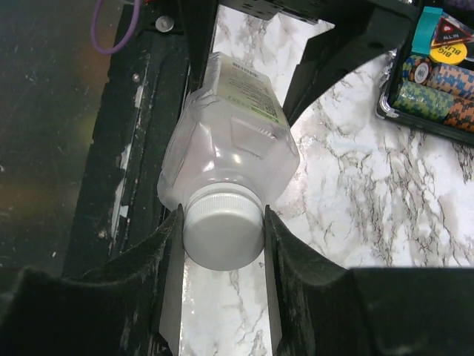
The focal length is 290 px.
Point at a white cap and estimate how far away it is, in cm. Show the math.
Pixel: (223, 237)
Edges: (223, 183), (223, 270)
Apparent span = 270 - 183 = 87 px
Physical span: about 4.3 cm
Distance = focal length * physical span / apparent span = 290 * 4.3 / 87 = 14.3 cm
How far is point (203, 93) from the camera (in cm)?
18.2
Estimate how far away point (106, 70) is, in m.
0.46
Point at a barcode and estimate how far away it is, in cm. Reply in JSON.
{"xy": [249, 72], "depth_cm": 24.9}
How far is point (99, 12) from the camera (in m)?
0.48
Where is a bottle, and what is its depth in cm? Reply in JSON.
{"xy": [231, 161], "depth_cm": 15.4}
